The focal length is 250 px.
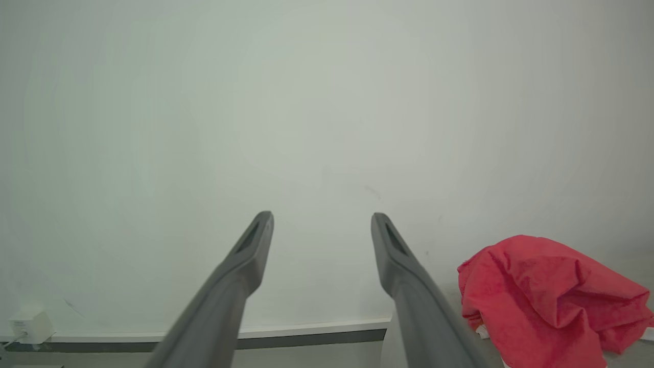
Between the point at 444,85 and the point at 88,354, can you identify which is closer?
the point at 444,85

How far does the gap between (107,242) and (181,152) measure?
332 millimetres

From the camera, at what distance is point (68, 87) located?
1.721 ft

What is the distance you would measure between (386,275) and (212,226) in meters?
0.613

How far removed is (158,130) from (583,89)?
0.930 meters

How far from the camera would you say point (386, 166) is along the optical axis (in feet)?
1.863

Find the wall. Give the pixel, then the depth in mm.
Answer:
(306,101), 530 mm

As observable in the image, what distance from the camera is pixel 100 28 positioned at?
19.28 inches

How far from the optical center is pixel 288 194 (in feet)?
1.940

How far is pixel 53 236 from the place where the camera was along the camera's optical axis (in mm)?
632

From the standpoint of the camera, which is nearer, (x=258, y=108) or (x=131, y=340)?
(x=258, y=108)

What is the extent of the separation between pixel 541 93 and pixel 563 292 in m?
0.493

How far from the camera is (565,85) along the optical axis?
503 millimetres

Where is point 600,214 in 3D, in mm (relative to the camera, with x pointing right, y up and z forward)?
(684, -28, 587)

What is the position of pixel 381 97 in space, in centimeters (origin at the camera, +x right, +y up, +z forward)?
(11.6, 22.2, 52.4)

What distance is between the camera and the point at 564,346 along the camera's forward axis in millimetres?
214

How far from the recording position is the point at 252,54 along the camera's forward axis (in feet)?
1.656
